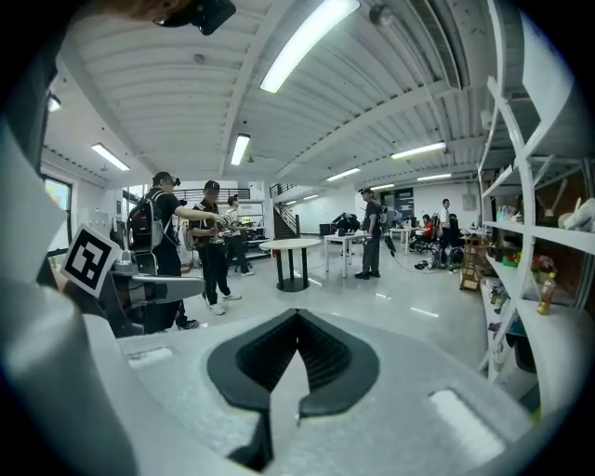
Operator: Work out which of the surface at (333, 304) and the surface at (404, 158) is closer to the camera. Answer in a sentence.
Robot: Of the surface at (333, 304) and the surface at (404, 158), the one in front from the camera's view is the surface at (333, 304).
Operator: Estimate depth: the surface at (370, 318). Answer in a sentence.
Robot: The estimated depth of the surface at (370, 318) from the camera is 1.32 m.
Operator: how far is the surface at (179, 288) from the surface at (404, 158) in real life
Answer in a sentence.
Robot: Between the surface at (404, 158) and the surface at (179, 288), the distance is 5.09 m.
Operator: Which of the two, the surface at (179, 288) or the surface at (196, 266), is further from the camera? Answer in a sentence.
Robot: In this photo, of the surface at (179, 288) and the surface at (196, 266), the more distant one is the surface at (196, 266).
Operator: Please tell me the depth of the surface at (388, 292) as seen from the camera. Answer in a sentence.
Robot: The image puts the surface at (388, 292) at a depth of 1.79 m.
